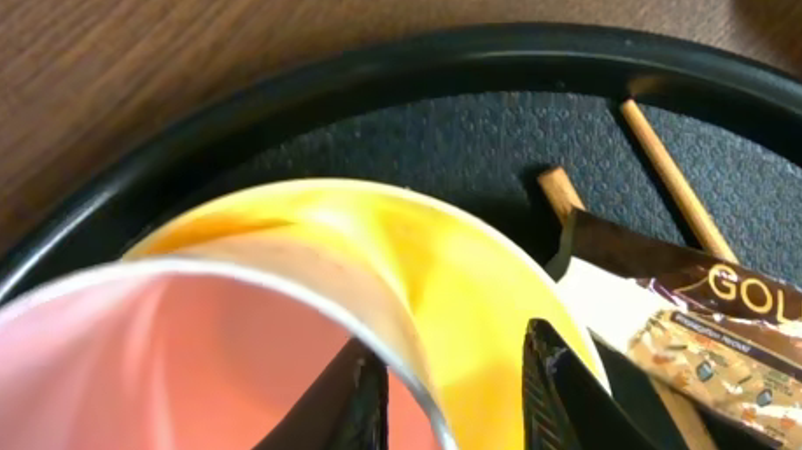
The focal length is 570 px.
**Question:** Need depth of the wooden chopsticks seen at x=680, y=191 from the camera. Report lengths in cm.
**Answer:** Roughly 16.4 cm

**Question:** Quick check: fingertips to the gold-brown wrapper seen at x=774, y=342, along the approach axis, how far, in cm?
**Answer:** Roughly 3.1 cm

**Question:** Is the gold-brown wrapper seen at x=774, y=342 on the gripper's right or left side?
**Answer:** Right

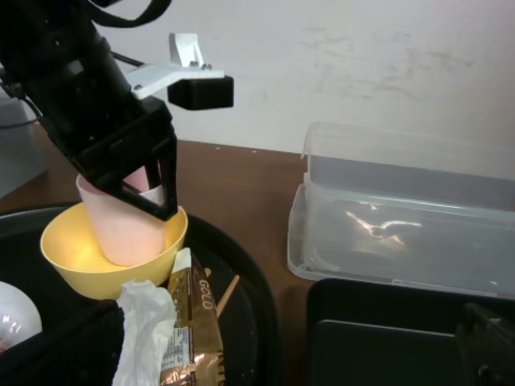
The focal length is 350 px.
**Question:** Need depth of the yellow bowl seen at x=65, y=252 from the camera. Report lengths in cm.
**Answer:** Roughly 31.1 cm

**Question:** Quick check: fingertips to the pink cup seen at x=119, y=232, along the approach axis, how far, in cm?
**Answer:** Roughly 18.0 cm

**Question:** Is the pink cup seen at x=119, y=232 on the gripper's right or left side?
**Answer:** Left

